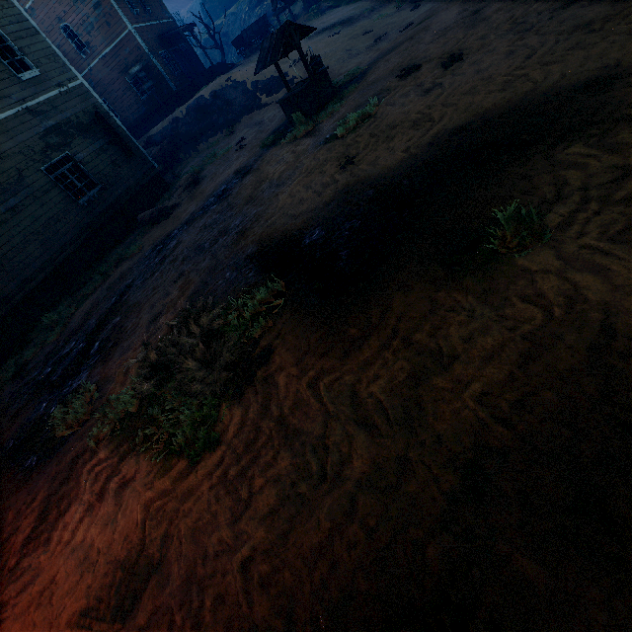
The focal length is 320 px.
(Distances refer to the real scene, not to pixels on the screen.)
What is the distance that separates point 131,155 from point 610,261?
57.3 feet

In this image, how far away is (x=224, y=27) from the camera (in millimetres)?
40656

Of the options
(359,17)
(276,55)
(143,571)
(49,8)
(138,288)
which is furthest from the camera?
(49,8)

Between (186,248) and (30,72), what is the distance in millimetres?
10831

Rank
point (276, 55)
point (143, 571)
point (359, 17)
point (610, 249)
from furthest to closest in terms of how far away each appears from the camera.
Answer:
1. point (359, 17)
2. point (276, 55)
3. point (143, 571)
4. point (610, 249)

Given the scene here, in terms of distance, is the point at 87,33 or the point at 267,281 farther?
the point at 87,33

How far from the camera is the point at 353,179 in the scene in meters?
5.37

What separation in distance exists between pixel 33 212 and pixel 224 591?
13832 mm

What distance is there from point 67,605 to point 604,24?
9.32 meters

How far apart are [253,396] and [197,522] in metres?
1.13

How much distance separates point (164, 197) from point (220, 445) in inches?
553

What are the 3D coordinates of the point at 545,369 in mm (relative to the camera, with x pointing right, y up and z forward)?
(1448, -339, 1993)

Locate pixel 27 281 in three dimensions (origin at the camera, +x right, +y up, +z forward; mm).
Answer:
(-9569, 1129, 10469)

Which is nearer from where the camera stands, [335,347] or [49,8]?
[335,347]

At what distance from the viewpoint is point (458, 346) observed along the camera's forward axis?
7.86 feet

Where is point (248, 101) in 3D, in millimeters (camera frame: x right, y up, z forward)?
(-3820, 12128, 17844)

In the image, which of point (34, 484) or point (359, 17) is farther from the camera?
point (359, 17)

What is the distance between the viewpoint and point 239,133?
1645cm

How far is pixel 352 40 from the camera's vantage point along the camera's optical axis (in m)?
15.7

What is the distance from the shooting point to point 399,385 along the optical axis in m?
2.46

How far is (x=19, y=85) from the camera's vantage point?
11.3 meters

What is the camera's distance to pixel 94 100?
533 inches

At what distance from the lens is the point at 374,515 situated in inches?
78.6
